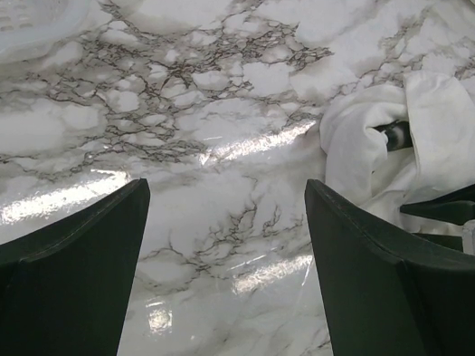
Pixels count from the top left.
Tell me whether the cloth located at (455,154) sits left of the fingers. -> Nope
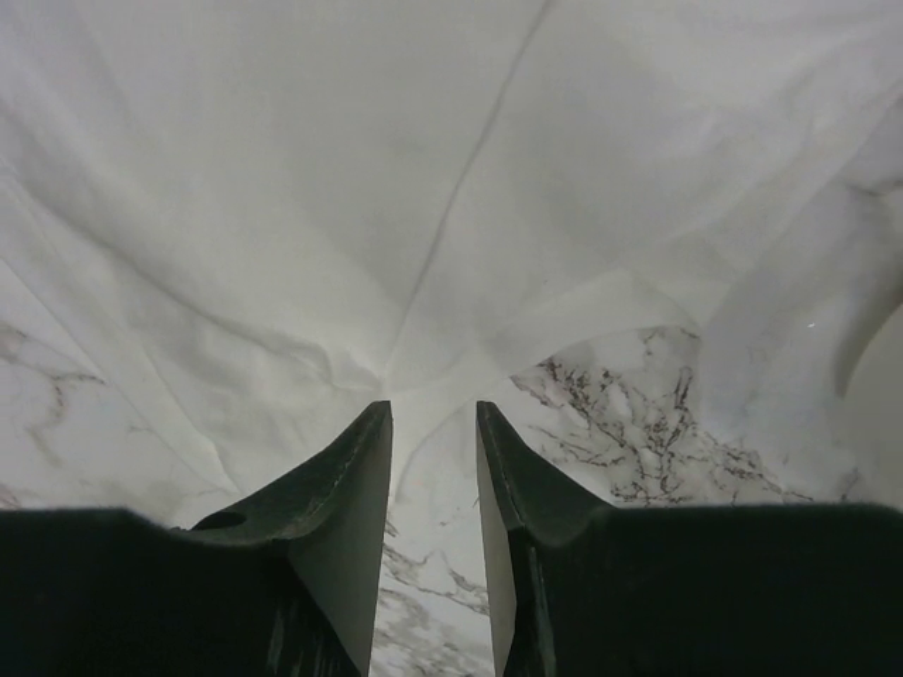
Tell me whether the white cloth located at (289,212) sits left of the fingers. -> Yep
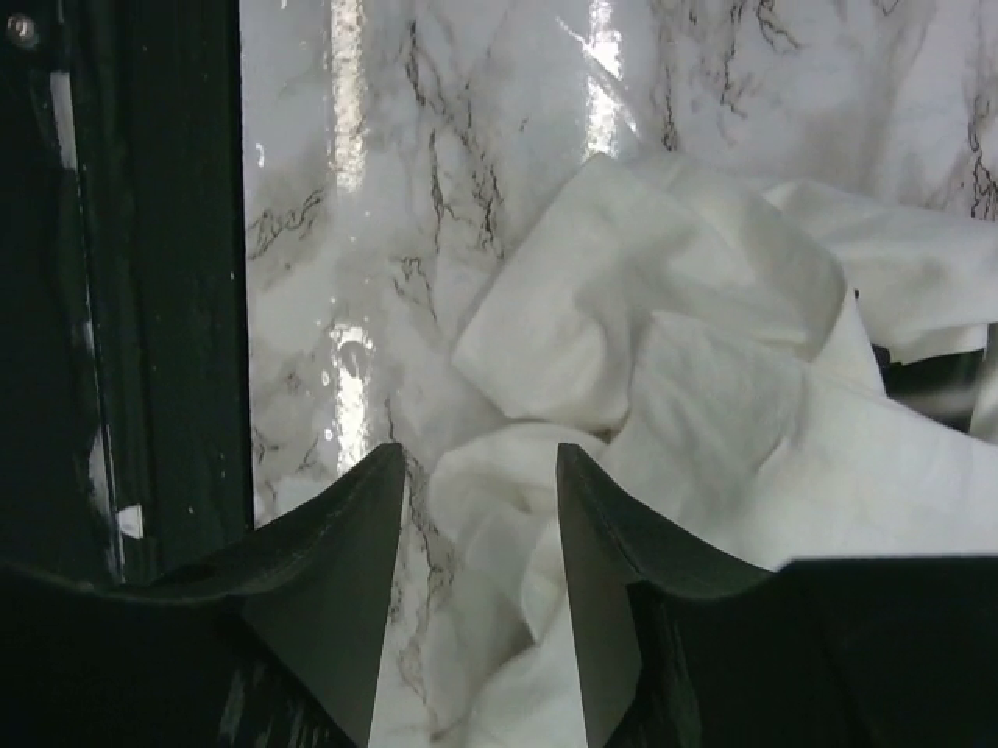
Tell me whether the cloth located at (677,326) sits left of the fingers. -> Nope
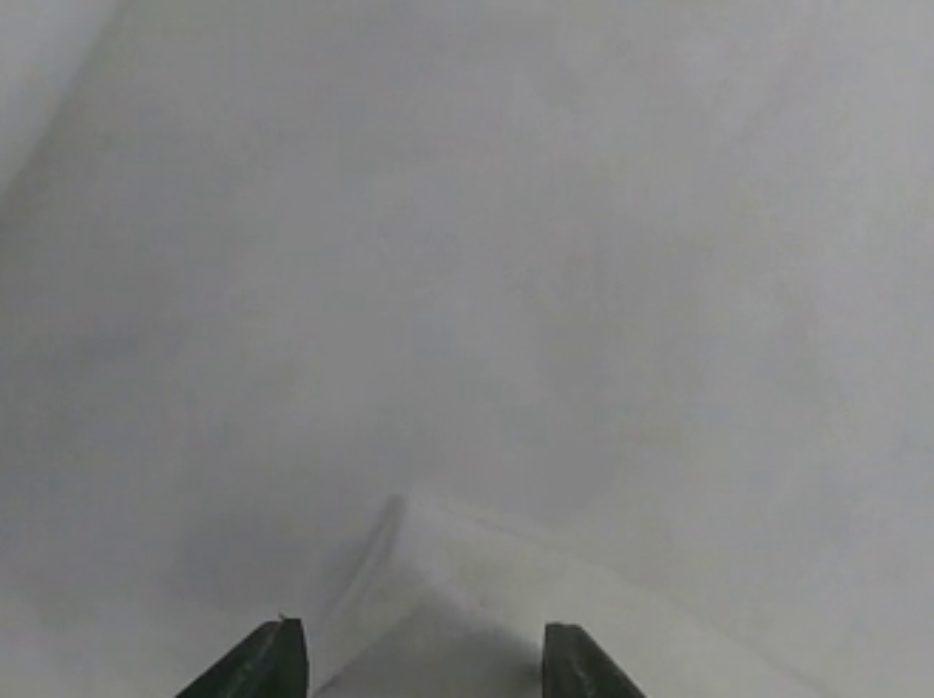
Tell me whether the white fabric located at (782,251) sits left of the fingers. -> Nope
